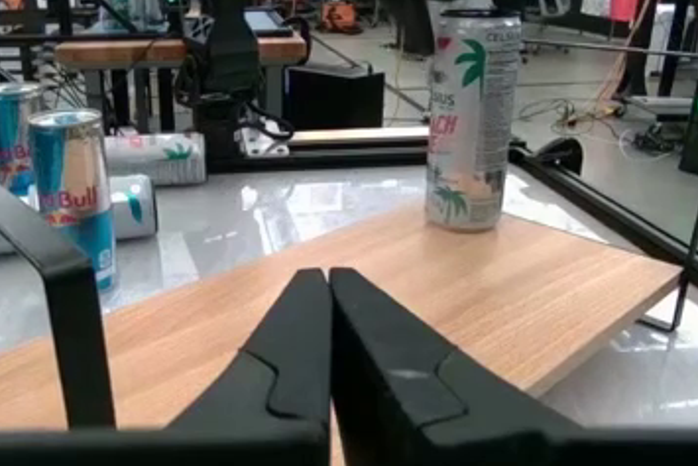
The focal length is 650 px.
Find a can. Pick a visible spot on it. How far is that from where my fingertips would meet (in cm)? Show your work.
Where the fingertips would meet: at (325, 316), depth ≈ 10.9 cm
Can: at (474, 118), depth ≈ 43.7 cm
Ahead = object depth - fingertip depth = 43.7 - 10.9 = 32.8 cm
Right of the fingertips ≈ 13.3 cm
Down from the fingertips ≈ -7.7 cm
Straight-line distance = √(ahead² + right² + down²) = √(32.8² + 13.3² + (-7.7)²) = 36.2 cm
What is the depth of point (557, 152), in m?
0.735
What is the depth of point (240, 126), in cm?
75.2
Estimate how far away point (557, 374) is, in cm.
30.4
